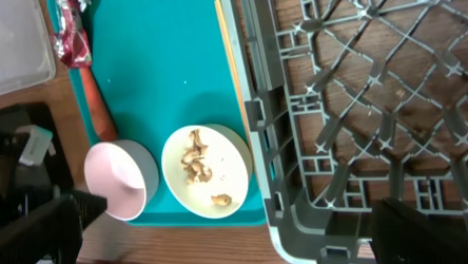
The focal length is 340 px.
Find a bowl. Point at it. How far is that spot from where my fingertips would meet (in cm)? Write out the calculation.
Where the fingertips would meet: pixel (225, 215), depth ≈ 9.5 cm
Bowl: pixel (117, 186), depth ≈ 54.8 cm
Forward = object depth - fingertip depth = 54.8 - 9.5 = 45.3 cm
Right of the fingertips ≈ -17.4 cm
Down from the fingertips ≈ 12.1 cm
Distance = √(forward² + right² + down²) = √(45.3² + (-17.4)² + 12.1²) = 50.0 cm
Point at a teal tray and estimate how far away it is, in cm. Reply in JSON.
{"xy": [161, 74], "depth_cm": 48.0}
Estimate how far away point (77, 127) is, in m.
0.590
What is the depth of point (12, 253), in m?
0.066
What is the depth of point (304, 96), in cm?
38.0
